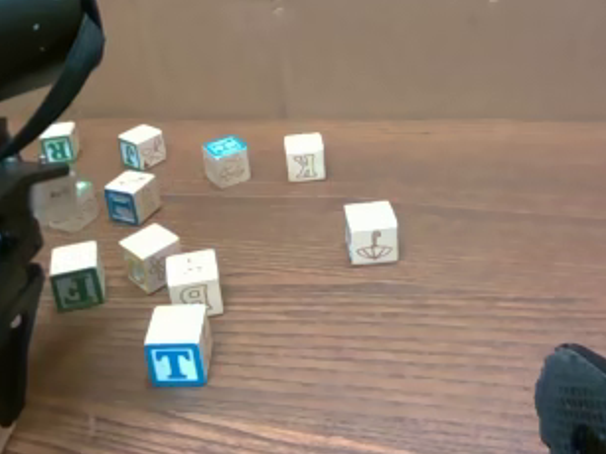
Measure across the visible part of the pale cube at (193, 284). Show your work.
Physical span ≈ 2.9 cm
Edges: (169, 287), (218, 281)
Span in the image = √((218 - 169)² + (287 - 281)²) = 49 px
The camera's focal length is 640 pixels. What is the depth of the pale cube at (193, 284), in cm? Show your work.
Depth = focal length · physical span / span in the image = 640 · 2.9 / 49 = 37.9 cm
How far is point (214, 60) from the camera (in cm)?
64.8
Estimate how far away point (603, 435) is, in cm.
7.9
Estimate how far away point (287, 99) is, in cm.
64.1
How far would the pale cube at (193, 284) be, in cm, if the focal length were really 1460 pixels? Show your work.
Depth = focal length · physical span / span in the image = 1460 · 2.9 / 49 = 86.4 cm
